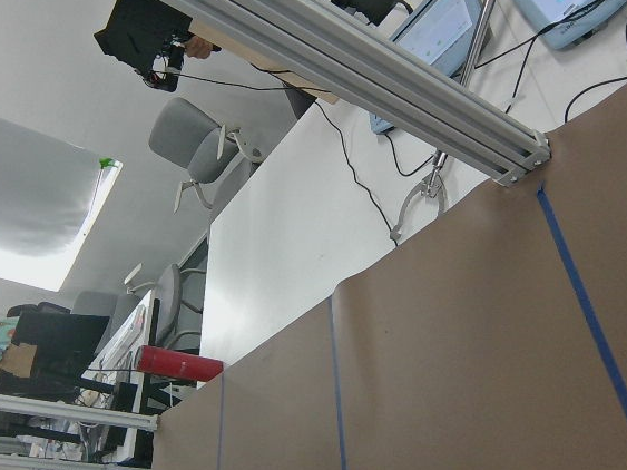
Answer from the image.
Tell me how much more distant point (x=302, y=258) is than point (x=542, y=120). (Unit: inches) Number only.
18.5
Calculate the distance from point (x=486, y=253) to point (x=423, y=101). (Unit: inches) Number only.
8.5
What is the distance between the camera and point (x=526, y=88)? (Unit: inches) Number only.
30.9
which is nearer, point (x=474, y=390) or point (x=325, y=164)
point (x=474, y=390)
